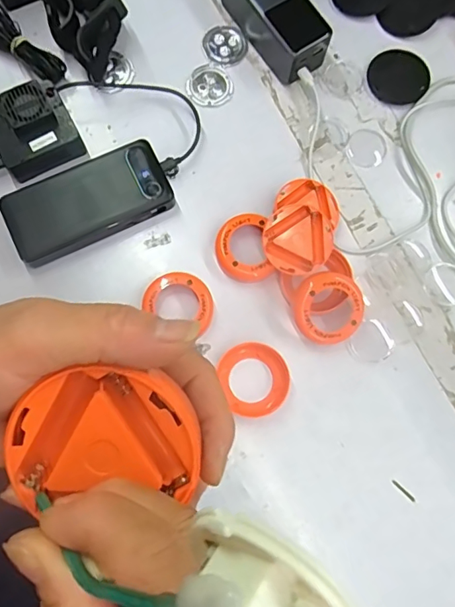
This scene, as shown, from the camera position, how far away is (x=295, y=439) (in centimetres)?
45.3

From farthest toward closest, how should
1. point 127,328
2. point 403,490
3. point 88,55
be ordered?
point 88,55
point 403,490
point 127,328

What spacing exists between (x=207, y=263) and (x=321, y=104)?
0.213 metres

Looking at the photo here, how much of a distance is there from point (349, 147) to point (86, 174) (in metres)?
0.272

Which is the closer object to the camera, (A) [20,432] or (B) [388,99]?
(A) [20,432]

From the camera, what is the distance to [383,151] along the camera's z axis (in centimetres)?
51.8

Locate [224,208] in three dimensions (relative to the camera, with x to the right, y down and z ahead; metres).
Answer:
(-0.003, -0.097, 0.499)

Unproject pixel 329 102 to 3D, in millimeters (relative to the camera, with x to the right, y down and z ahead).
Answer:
(108, -214, 520)

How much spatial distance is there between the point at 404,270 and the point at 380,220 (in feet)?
0.189

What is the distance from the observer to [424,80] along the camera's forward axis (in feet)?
1.736

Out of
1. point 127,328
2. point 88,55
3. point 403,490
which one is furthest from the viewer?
point 88,55

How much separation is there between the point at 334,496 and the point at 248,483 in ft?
0.256

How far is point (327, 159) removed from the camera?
512 mm

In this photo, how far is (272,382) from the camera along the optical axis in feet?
1.506

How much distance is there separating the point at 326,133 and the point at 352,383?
0.858 ft

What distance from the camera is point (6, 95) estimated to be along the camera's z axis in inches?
18.36

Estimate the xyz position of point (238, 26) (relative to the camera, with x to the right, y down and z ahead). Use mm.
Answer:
(12, -308, 541)

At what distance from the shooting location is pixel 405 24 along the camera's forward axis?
1.779 ft

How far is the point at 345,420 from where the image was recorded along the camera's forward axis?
458 millimetres

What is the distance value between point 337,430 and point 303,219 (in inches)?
7.84

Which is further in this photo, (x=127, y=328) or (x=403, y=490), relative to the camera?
(x=403, y=490)

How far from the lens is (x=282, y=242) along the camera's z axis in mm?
459
